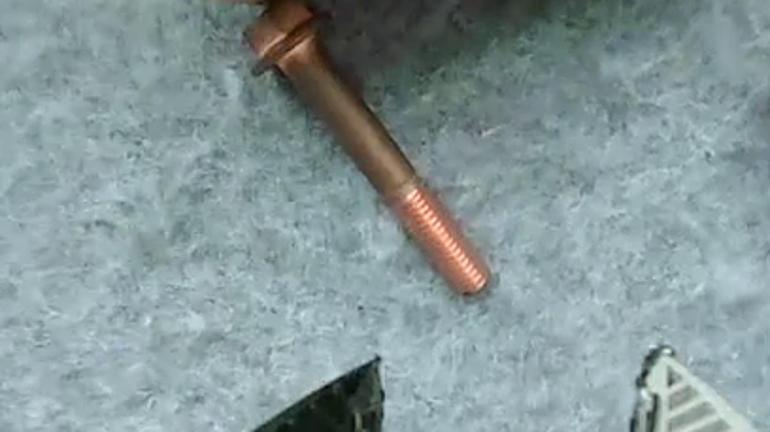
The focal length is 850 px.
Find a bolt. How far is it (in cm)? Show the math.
Location: (368, 170)
Endpoints: (264, 9), (486, 286)
Size in the image = √((486 − 264)² + (286 − 9)²) = 355 px
Real size ≈ 7.5 cm
Depth = focal length × real size / size in the image = 850 × 7.5 / 355 = 18.0 cm
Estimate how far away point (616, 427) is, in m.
0.202
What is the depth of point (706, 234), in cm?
19.0
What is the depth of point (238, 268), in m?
0.197
